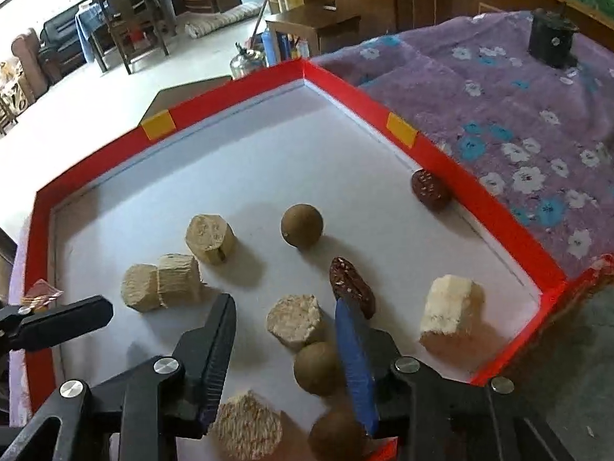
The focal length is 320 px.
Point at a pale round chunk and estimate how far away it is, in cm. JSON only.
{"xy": [296, 321], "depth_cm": 13.3}
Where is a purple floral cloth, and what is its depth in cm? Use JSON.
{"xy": [541, 134], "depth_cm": 19.4}
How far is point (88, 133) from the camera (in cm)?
189.2
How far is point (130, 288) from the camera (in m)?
0.155
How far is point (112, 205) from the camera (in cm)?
22.4
